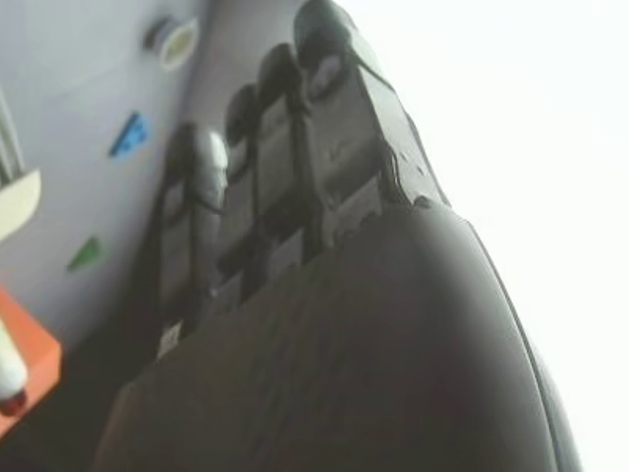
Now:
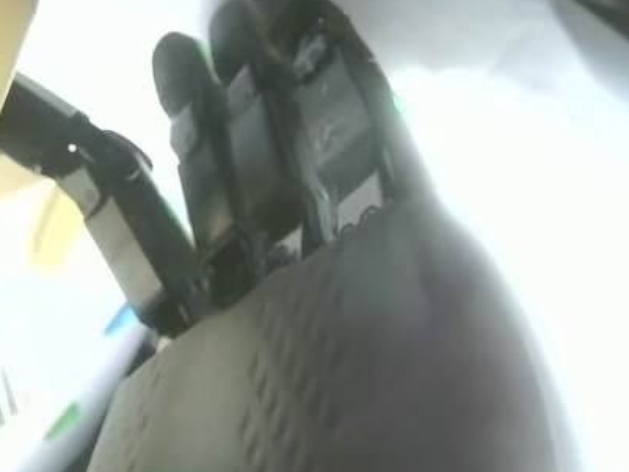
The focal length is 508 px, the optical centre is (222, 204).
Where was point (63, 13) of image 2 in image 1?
out of view
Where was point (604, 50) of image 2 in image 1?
out of view
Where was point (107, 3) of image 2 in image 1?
out of view
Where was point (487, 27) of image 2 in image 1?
out of view
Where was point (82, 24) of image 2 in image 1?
out of view
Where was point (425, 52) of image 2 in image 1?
out of view
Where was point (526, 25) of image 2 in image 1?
out of view
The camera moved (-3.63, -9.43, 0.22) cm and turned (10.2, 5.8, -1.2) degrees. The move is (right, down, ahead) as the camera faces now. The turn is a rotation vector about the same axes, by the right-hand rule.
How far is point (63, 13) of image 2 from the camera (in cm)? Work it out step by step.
Match in image 1: out of view, so can't triangulate
Estimated depth ≈ 16.6 cm
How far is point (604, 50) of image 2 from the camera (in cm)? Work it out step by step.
Match in image 1: out of view, so can't triangulate
Estimated depth ≈ 26.6 cm
